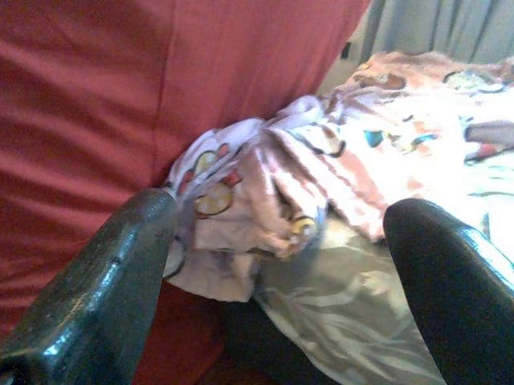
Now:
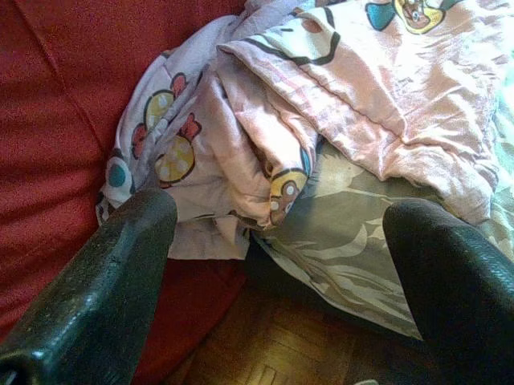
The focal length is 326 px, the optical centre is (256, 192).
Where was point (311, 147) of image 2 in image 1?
[322, 208]
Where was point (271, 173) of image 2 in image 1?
[293, 217]
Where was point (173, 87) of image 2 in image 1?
[218, 151]
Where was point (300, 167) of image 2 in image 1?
[315, 218]
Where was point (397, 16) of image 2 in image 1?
[384, 141]
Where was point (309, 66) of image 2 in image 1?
[324, 156]
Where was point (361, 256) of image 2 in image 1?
[352, 304]
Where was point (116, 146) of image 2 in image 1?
[169, 180]
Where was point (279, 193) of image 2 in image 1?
[298, 232]
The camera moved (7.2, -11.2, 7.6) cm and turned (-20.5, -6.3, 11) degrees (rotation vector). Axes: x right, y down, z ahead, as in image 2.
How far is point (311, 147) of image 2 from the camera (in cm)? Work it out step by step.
Match in image 1: (322, 208)
Lens distortion: small
Without the rotation = (322, 208) rotated by (20.5, 6.3, -11) degrees = (356, 69)
Disparity in y = 69 - 147 = -78 px
Pixels from centre = 69 - 192 = -123 px
Depth = (focal length * move down - pixels from centre * move ahead) / disparity = (326 * (-11.2) - (-123) * 7.6) / (-78) = (-3651.2 - (-934.8)) / (-78) = -2716.4 / (-78) = 34.8 cm
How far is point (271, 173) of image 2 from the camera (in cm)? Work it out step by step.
Match in image 1: (293, 217)
Lens distortion: small
Without the rotation = (293, 217) rotated by (20.5, 6.3, -11) degrees = (325, 86)
Disparity in y = 86 - 173 = -87 px
Pixels from centre = 86 - 192 = -106 px
Depth = (focal length * move down - pixels from centre * move ahead) / disparity = (326 * (-11.2) - (-106) * 7.6) / (-87) = (-3651.2 - (-805.6)) / (-87) = -2845.6 / (-87) = 32.7 cm
